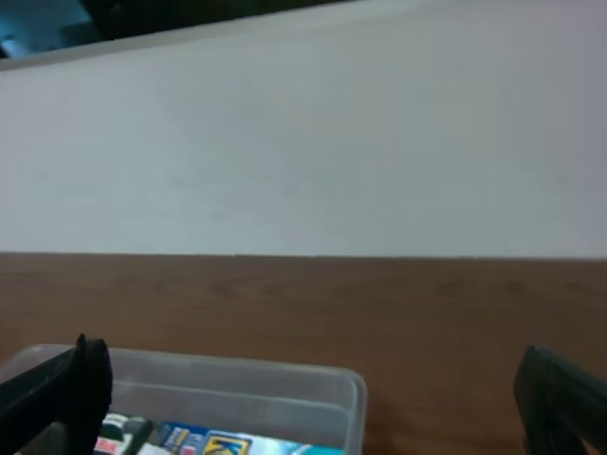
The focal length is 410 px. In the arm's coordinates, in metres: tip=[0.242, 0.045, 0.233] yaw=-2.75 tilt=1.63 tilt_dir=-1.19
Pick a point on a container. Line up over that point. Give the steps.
Container: pixel (286, 402)
Where the gripper would land: below the image
Gap right in the image ≈ -0.051 m
Gap up in the image ≈ 0.172 m
Image right, in the arm's axes = (cos(yaw), sin(yaw)) = (cos(-2.75), sin(-2.75)) = (-0.924, -0.382)
Image up, in the arm's axes = (-sin(yaw), cos(yaw)) = (0.382, -0.924)
Move = gap right × image right + gap up × image up = -0.051 × (-0.924, -0.382) + 0.172 × (0.382, -0.924) = (0.113, -0.139) m
Goal = tip + move = (0.242, 0.045) + (0.113, -0.139) = (0.355, -0.094) m
Distance to move = √(0.113² + (-0.139)²) = 0.179 m
Lined up to begin with (within 0.02 m)? 0.179 ≥ 0.02, so no
